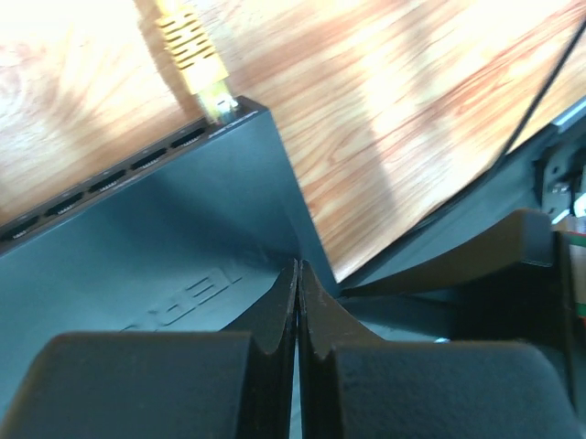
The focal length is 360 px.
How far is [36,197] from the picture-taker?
11.7 cm

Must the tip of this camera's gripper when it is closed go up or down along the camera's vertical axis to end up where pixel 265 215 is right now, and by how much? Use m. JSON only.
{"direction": "up", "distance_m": 0.023}

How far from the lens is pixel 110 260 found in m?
0.113

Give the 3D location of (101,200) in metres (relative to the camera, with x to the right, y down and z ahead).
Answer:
(-0.059, -0.006, 0.105)

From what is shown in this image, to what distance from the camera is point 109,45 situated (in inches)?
4.29

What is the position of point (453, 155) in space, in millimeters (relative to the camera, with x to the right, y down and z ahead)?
(90, -39, 208)

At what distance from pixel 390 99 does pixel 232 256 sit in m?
0.105

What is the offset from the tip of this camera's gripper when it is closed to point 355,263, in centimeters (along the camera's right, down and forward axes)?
(3.4, 0.4, 6.0)

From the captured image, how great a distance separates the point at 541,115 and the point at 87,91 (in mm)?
259

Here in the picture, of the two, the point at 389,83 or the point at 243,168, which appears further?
the point at 389,83

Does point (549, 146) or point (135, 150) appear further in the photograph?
point (549, 146)

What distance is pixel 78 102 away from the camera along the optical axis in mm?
112

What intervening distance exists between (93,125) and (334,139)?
0.316 feet

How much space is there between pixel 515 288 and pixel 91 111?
0.158 metres

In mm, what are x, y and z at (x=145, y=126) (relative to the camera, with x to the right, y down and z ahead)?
(-54, -33, 124)

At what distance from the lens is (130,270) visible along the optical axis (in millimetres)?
118

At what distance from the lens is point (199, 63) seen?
0.108 m

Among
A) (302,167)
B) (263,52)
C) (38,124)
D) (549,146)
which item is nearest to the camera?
(38,124)

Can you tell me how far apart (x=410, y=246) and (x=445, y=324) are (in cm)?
6.4

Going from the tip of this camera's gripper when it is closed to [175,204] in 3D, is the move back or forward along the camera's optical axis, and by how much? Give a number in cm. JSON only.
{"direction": "back", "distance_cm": 3.3}

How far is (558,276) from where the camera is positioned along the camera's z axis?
0.354ft

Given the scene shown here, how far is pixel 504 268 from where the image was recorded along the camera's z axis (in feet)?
0.382

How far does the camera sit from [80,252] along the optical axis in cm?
10.8

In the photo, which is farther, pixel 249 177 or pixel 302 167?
pixel 302 167

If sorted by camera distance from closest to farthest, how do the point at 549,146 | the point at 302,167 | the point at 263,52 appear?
1. the point at 263,52
2. the point at 302,167
3. the point at 549,146

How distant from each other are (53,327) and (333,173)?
12.6cm

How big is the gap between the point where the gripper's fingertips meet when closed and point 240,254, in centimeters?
2.6
